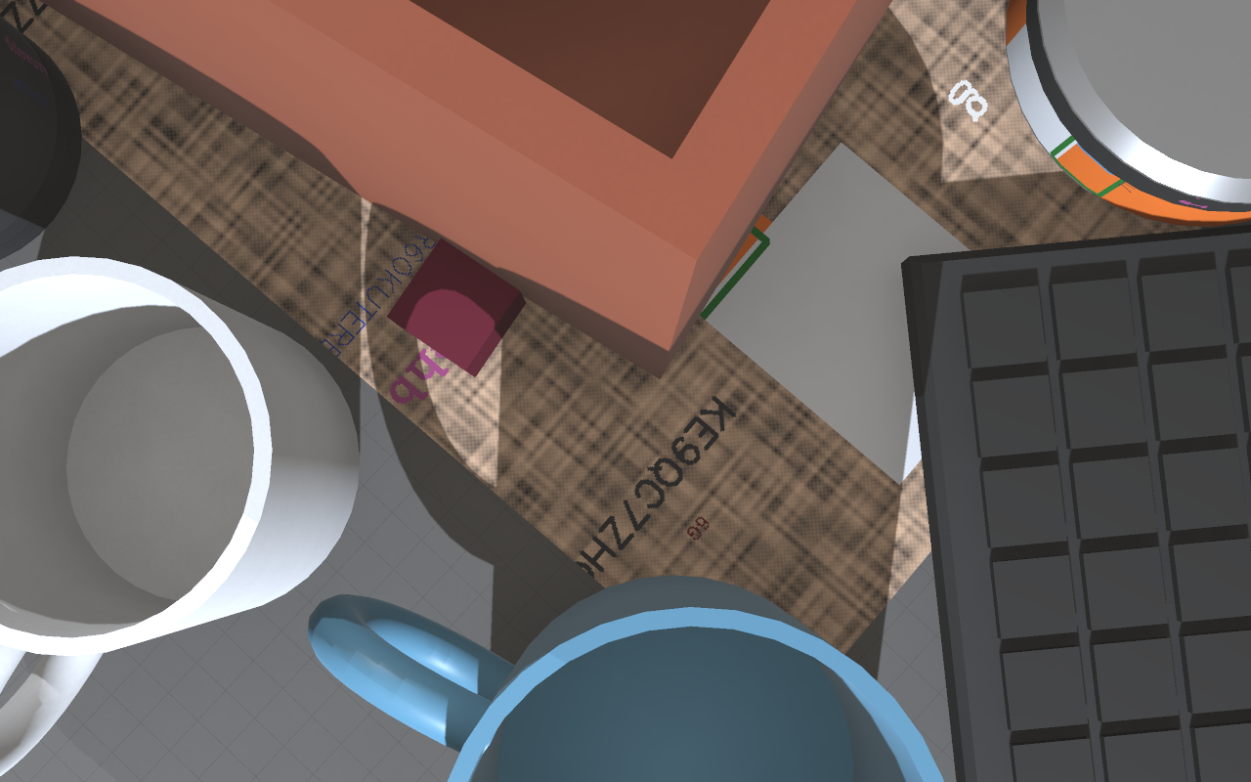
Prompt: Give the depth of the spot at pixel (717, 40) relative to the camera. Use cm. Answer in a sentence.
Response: The spot at pixel (717, 40) has a depth from the camera of 33.6 cm.

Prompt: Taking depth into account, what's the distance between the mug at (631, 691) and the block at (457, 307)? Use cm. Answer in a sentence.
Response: The distance separating the mug at (631, 691) and the block at (457, 307) is roughly 9.1 cm.

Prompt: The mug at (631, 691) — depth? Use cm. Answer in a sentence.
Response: From the viewpoint of this photo, the mug at (631, 691) is 32.5 cm away.

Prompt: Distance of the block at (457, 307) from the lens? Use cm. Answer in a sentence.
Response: The camera is separated from the block at (457, 307) by 31.5 cm.

